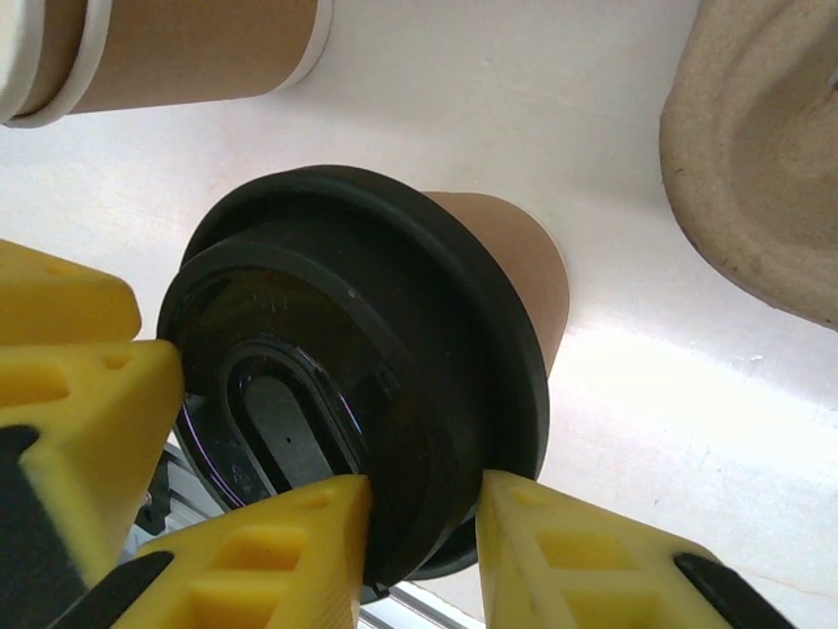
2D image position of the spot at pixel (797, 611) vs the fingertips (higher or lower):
Lower.
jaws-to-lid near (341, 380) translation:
0.014 m left, 0.025 m up, 0.002 m forward.
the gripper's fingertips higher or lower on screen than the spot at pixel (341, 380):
Lower.
